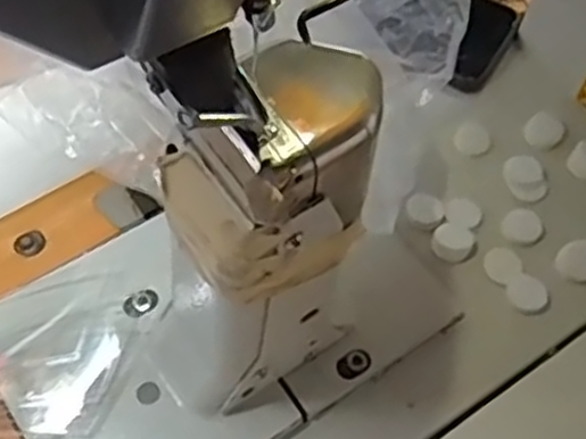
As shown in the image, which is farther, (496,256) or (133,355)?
(496,256)

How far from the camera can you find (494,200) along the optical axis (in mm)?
470

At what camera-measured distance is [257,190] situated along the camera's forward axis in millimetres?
267

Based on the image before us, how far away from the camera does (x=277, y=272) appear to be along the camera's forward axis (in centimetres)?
30.6

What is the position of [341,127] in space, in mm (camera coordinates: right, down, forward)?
(16, -30, 274)

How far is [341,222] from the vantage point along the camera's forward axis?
12.19 inches

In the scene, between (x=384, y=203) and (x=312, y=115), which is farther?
(x=384, y=203)

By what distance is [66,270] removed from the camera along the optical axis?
1.433ft

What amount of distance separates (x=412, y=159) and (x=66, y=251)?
0.623 feet

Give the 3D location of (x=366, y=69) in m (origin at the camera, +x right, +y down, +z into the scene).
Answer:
(0.025, -0.051, 0.288)

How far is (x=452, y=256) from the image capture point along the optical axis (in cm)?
44.9

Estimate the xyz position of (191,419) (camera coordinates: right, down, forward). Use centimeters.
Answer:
(-4.7, 9.2, 39.1)

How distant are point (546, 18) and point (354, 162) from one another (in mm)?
284

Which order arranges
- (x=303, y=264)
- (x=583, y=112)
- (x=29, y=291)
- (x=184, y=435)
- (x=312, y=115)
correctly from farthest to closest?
1. (x=583, y=112)
2. (x=29, y=291)
3. (x=184, y=435)
4. (x=303, y=264)
5. (x=312, y=115)

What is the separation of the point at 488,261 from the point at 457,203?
3.8 cm

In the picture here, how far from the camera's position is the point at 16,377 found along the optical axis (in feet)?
1.32

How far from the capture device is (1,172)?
1.673 ft

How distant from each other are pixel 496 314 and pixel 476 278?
0.071 feet

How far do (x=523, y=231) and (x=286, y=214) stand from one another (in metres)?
0.23

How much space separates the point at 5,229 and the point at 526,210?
28.5 cm

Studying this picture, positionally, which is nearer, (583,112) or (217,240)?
(217,240)

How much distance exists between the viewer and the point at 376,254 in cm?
44.3

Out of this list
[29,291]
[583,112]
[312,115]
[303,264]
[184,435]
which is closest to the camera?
[312,115]
